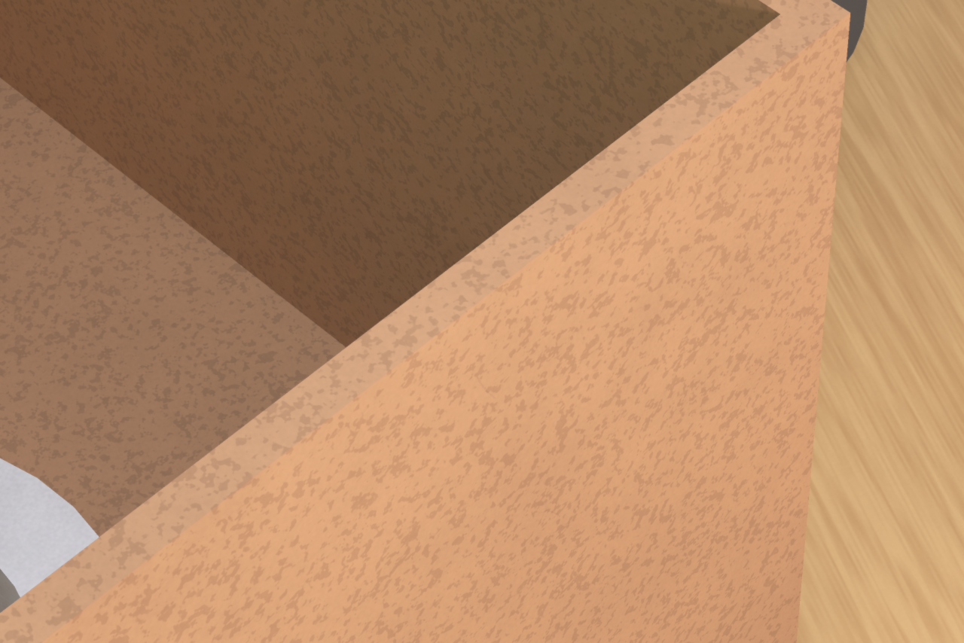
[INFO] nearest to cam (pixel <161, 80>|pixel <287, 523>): Pixel <287, 523>
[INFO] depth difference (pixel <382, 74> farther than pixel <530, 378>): 11.1 centimetres
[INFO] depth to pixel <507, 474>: 45.2 centimetres
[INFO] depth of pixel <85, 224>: 65.3 centimetres
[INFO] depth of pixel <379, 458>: 42.1 centimetres
